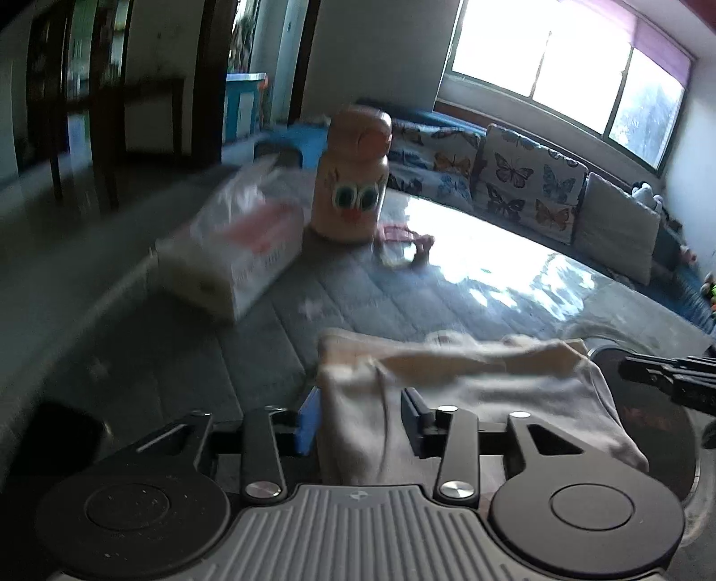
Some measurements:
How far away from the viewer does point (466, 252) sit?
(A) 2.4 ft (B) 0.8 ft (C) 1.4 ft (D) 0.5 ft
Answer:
C
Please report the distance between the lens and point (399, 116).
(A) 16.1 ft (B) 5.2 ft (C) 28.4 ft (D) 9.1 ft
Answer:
B
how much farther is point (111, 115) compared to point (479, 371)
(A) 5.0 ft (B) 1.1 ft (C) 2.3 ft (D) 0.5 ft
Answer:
A
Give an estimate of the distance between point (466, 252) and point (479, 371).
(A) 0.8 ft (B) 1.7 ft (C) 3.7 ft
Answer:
A
